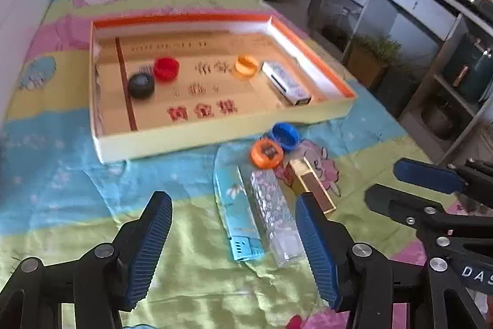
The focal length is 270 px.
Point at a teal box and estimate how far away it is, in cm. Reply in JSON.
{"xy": [246, 247], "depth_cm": 18.2}
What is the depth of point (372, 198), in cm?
15.4
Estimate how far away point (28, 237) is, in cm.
14.8
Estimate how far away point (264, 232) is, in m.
0.205
